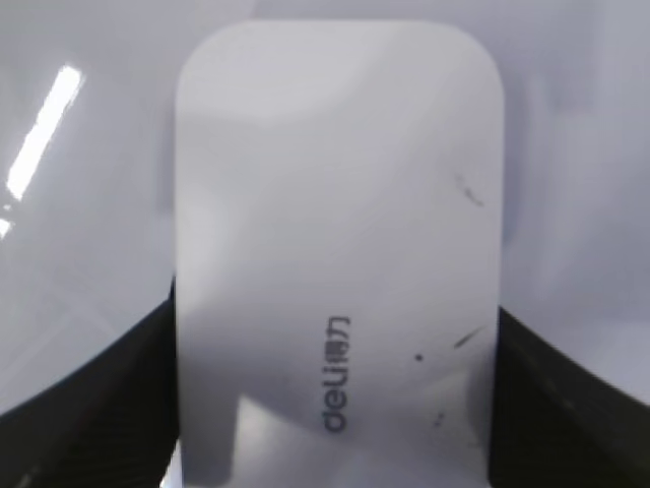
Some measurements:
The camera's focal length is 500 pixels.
Depth to point (415, 150), please. Use inches. No need to be exact. Don't use digits.
four inches
In terms of distance from the camera, does point (586, 18) exceed point (436, 149)?
yes
Tell me the distance from the viewpoint to point (171, 409). Use inches. No need to be exact. Don't use digits.
four inches
Figure out whether point (81, 227) or point (510, 343) is nearer the camera.
point (510, 343)
